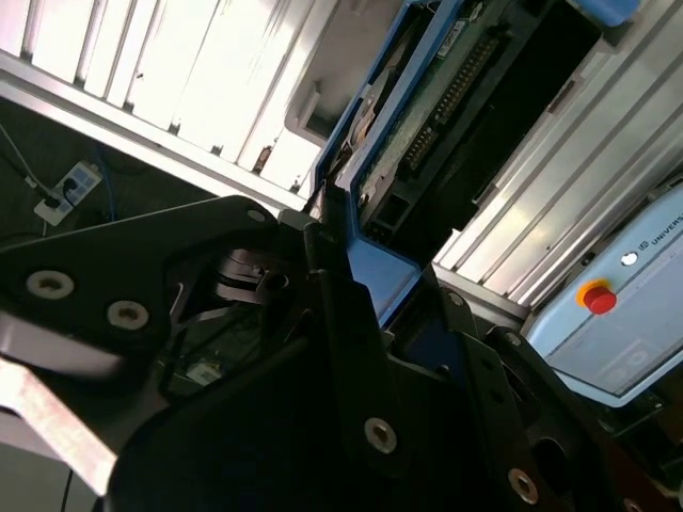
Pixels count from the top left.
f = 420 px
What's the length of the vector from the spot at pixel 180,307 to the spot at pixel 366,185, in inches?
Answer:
3.1 in
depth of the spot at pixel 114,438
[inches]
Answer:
2.4 in
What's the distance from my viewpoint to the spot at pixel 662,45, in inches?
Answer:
14.3 in
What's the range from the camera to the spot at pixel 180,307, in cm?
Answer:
9.6 cm
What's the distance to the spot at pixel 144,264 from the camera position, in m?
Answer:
0.081 m
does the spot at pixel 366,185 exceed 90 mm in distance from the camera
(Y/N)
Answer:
Y
